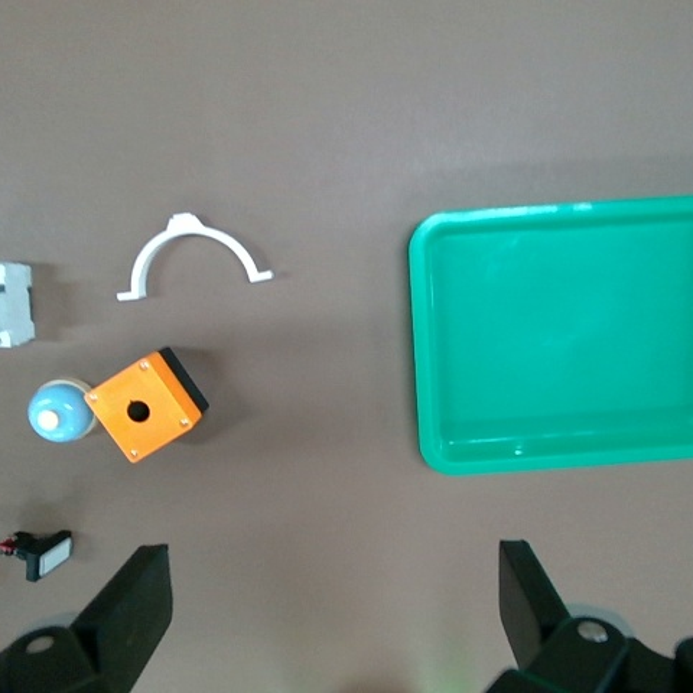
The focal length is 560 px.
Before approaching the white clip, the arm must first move 16.5 cm to the left and 13.5 cm up.
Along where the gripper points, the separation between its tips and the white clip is 38.9 cm.
